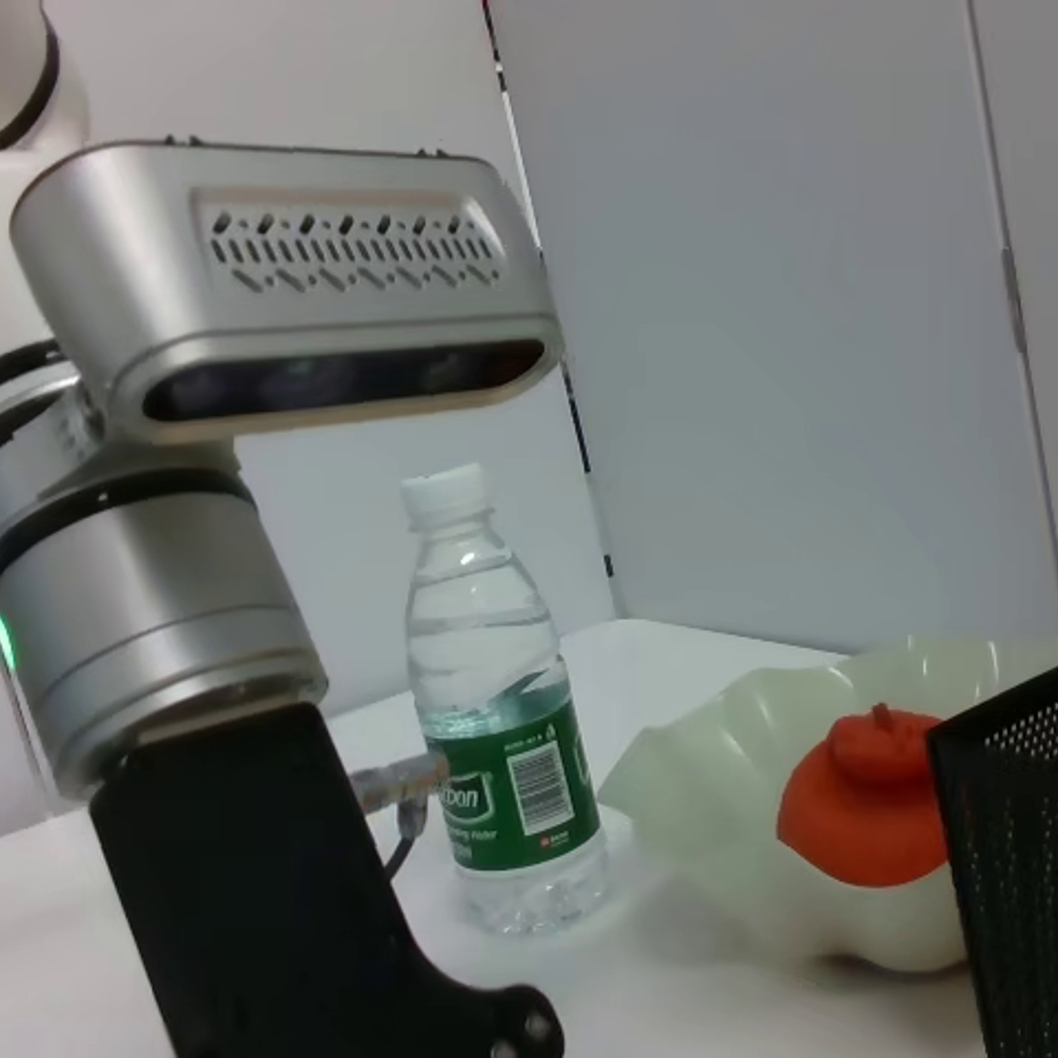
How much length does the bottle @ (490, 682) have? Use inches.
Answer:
7.0
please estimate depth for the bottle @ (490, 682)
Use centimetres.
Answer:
49.7
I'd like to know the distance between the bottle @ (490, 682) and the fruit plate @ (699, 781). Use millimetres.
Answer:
99
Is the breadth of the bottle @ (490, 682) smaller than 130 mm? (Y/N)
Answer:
Y.
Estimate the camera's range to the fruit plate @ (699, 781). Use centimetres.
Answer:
53.4
